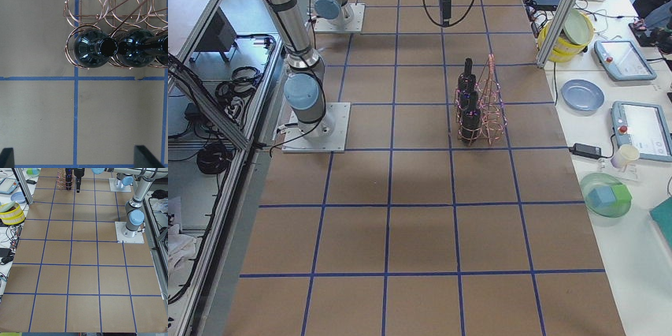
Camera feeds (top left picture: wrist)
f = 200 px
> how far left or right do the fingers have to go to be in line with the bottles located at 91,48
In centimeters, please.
3.9cm to the right
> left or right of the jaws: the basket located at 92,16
right
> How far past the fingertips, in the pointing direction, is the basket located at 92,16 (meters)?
0.363m
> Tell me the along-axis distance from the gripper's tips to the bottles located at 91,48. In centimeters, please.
15.6cm
